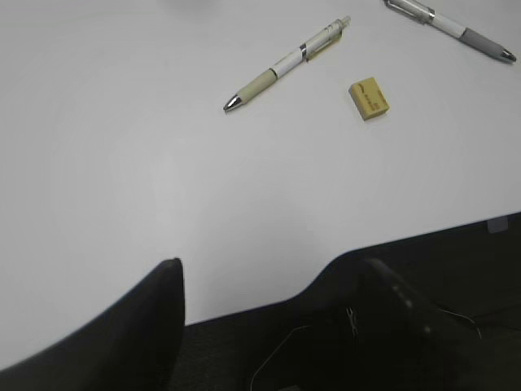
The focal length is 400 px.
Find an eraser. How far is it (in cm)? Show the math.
Pixel: (368, 97)
Endpoints: (360, 81), (377, 115)
Size in pixels = √((377 − 360)² + (115 − 81)²) = 38 px
True size ≈ 3.4 cm
Distance = focal length × true size / size in pixels = 400 × 3.4 / 38 = 35.8 cm
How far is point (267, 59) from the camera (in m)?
0.356
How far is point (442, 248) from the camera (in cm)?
109.6
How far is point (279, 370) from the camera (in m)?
0.894
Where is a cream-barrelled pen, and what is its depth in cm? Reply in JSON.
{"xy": [331, 32], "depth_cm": 36.0}
